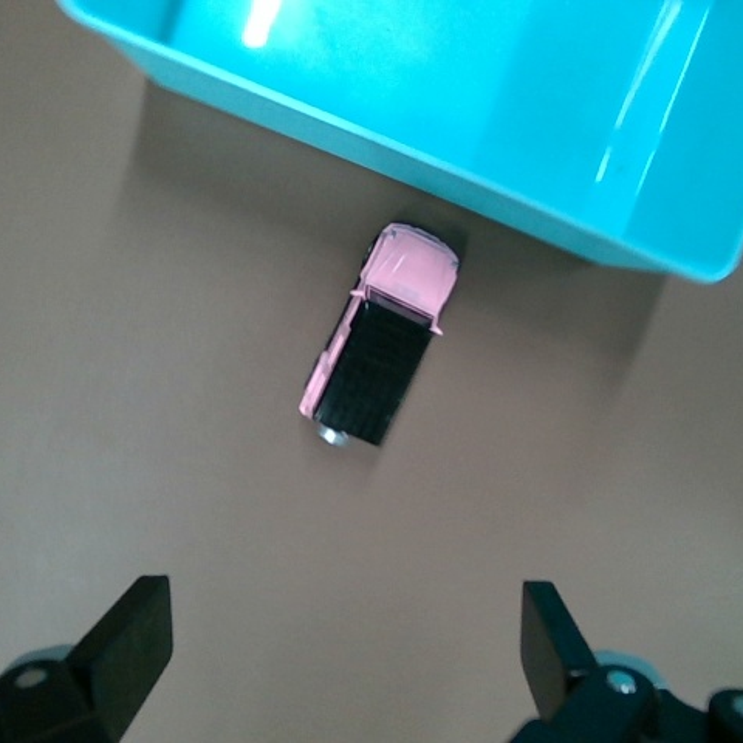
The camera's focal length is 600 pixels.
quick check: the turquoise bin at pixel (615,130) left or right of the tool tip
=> Right
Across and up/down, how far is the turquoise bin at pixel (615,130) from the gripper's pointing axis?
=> 15.2 centimeters to the right, then 18.5 centimeters up
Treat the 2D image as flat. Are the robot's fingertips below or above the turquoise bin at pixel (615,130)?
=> Below
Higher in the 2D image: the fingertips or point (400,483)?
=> Point (400,483)
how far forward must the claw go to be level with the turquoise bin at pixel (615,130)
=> 22.6 centimeters
